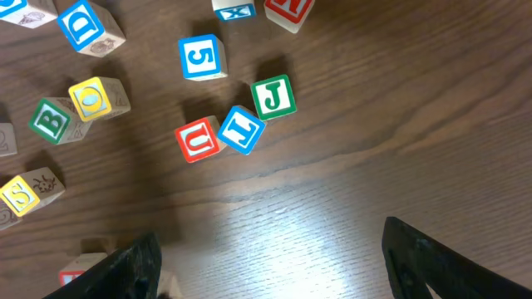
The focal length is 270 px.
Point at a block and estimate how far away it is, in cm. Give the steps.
Position in the image: (93, 32)
Edge pixels: (70, 42), (111, 15)
Span in pixels = √((111 - 70)² + (42 - 15)²) = 49 px
True span ≈ 4.0 cm
Depth = focal length · true span / span in pixels = 270 · 4.0 / 49 = 22.0 cm
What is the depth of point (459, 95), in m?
0.229
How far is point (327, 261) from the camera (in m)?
0.263
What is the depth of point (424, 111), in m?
0.233
